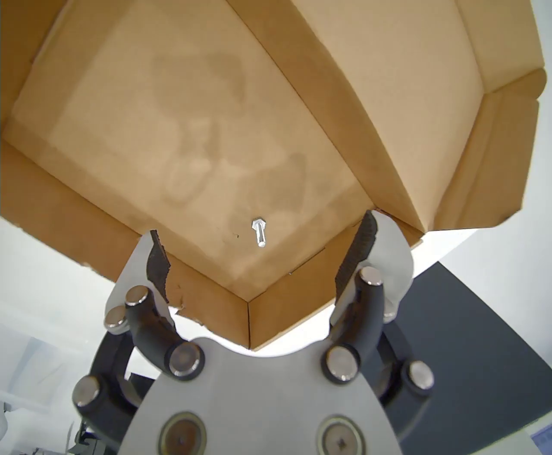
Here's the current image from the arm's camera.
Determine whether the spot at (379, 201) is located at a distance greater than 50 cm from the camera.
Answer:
No
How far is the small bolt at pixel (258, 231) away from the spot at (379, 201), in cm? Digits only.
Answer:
12.9
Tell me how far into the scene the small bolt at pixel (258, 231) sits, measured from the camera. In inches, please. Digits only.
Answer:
8.3
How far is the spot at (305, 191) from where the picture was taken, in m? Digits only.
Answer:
0.211
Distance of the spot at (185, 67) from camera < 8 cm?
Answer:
No
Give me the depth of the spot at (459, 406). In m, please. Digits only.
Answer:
0.508
